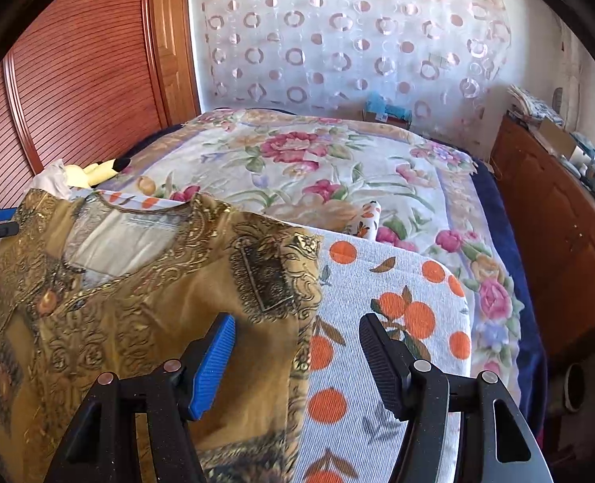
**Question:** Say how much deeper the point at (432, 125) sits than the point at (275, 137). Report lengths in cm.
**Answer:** 48.4 cm

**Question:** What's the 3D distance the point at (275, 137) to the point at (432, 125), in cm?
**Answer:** 120.2 cm

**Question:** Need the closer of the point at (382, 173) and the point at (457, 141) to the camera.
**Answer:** the point at (382, 173)

